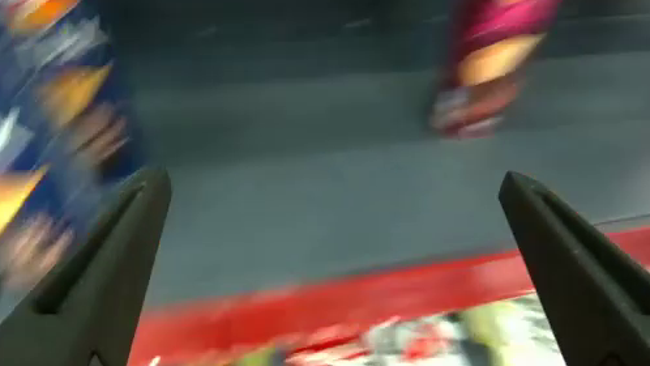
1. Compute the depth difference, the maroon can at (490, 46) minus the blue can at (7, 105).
roughly 19.8 cm
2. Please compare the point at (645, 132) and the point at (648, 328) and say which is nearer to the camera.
the point at (648, 328)
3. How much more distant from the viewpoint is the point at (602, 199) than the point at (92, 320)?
roughly 28.0 cm
